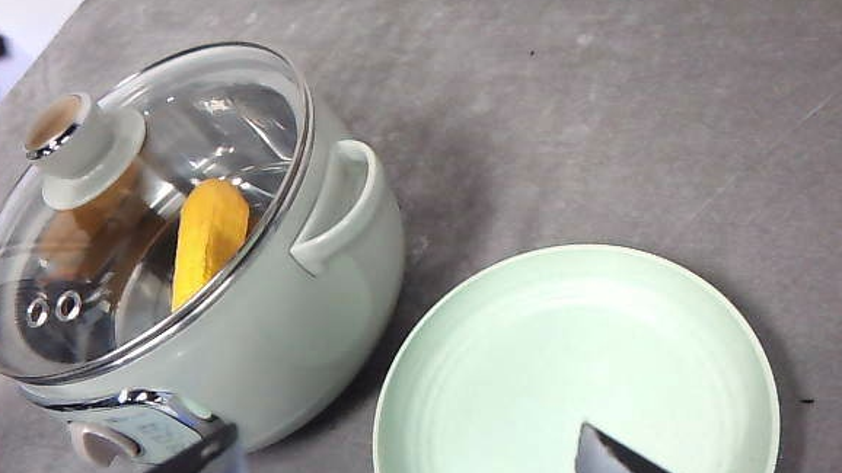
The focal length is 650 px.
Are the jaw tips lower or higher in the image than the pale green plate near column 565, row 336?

lower

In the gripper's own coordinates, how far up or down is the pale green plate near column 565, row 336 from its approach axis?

down by 2.9 in

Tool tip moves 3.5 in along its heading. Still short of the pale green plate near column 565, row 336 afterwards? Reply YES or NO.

YES

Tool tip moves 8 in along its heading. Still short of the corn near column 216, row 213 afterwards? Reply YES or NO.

YES

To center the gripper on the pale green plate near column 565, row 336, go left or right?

right

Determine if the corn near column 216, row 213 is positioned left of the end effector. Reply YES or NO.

YES

